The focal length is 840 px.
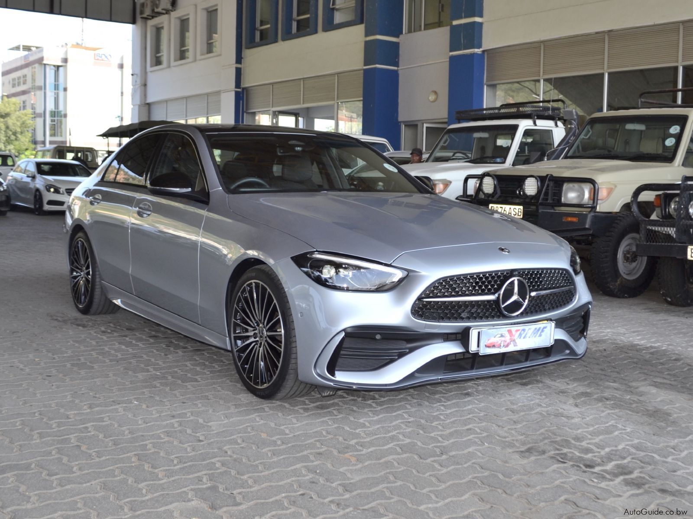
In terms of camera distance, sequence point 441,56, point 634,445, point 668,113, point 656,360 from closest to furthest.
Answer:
point 634,445 → point 656,360 → point 668,113 → point 441,56

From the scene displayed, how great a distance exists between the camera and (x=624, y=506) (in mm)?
3408

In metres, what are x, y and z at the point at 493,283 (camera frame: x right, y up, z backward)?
(0.79, -0.13, -4.52)

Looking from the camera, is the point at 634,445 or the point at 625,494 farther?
the point at 634,445

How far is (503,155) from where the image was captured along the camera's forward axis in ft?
40.0

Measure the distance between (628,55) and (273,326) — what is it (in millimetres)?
15178

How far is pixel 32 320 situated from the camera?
23.3 feet

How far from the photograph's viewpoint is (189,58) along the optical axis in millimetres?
34594

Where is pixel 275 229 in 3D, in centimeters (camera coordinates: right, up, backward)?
(-39, 17, -466)

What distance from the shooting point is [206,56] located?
33125 millimetres

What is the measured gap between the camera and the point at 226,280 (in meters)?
4.90

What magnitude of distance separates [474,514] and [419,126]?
20790 millimetres

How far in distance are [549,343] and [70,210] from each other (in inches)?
181

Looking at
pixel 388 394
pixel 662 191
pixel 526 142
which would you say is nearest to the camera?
pixel 388 394

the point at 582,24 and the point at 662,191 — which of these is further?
the point at 582,24

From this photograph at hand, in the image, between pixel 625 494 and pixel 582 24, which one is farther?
pixel 582 24

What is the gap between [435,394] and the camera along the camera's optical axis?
503cm

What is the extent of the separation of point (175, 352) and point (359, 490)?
109 inches

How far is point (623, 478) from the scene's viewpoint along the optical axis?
3711 mm

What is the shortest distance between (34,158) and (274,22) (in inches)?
378

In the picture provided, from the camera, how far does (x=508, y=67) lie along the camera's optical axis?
66.9 ft

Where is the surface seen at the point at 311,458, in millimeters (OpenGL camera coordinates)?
(-163, -922, -3885)

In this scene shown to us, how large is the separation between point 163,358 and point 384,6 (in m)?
19.8
